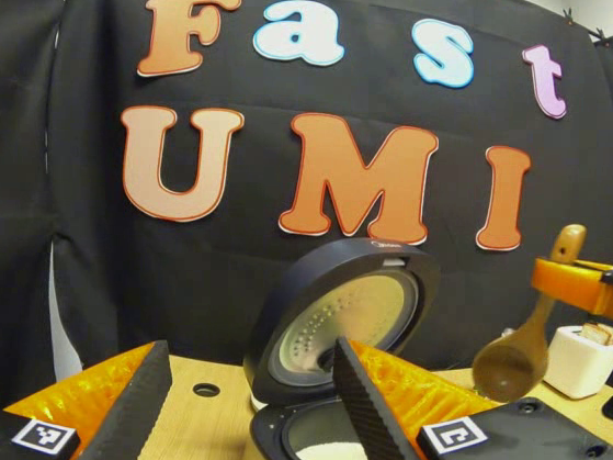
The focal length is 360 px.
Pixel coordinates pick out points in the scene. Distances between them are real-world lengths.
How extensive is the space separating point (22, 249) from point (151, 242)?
0.344 meters

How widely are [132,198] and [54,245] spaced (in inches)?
11.54

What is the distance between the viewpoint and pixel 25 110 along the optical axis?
2.029 ft

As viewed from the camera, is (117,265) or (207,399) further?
(117,265)

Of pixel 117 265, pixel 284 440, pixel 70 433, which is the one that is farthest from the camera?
pixel 117 265

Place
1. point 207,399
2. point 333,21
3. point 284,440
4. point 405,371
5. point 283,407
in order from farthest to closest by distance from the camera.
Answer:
point 333,21, point 207,399, point 283,407, point 284,440, point 405,371

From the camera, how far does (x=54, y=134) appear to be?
72.9cm

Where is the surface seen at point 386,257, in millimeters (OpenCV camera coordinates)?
(78, 31, 336)

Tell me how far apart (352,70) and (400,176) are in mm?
318

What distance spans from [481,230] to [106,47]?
1168 mm

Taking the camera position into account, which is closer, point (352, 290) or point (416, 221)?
point (352, 290)

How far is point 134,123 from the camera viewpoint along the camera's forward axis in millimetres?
765

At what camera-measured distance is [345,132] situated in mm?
791

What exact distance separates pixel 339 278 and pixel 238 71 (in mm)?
688

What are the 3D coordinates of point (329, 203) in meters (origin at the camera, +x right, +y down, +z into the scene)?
(0.054, -0.068, 0.808)

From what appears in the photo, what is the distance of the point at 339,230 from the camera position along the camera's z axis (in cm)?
81.8

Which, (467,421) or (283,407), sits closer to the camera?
(467,421)

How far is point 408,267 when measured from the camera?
360 mm

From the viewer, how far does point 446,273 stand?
854 millimetres

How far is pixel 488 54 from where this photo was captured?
809 mm

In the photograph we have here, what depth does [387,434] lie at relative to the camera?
8.5 centimetres

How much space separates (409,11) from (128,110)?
33.11 inches

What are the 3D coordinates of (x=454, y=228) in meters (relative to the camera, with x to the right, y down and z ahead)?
(0.380, 0.005, 0.843)
